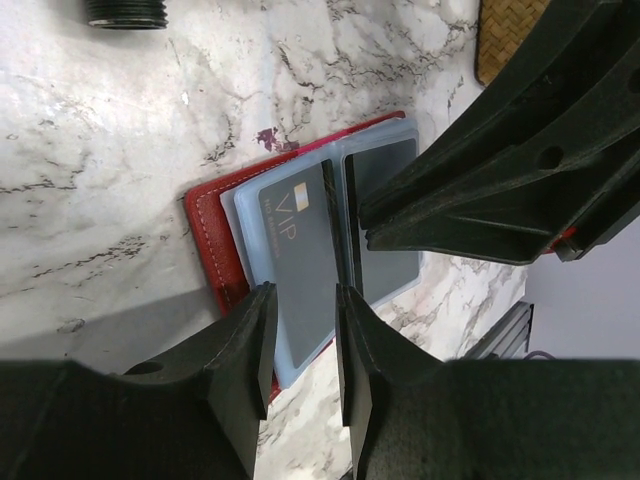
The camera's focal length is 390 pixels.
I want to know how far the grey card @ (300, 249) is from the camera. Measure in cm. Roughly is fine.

17

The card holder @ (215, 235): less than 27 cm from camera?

yes

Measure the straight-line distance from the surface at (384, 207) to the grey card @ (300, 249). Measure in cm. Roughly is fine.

5

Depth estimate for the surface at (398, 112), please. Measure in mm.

241

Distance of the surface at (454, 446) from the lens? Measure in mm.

30

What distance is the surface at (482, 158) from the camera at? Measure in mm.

171

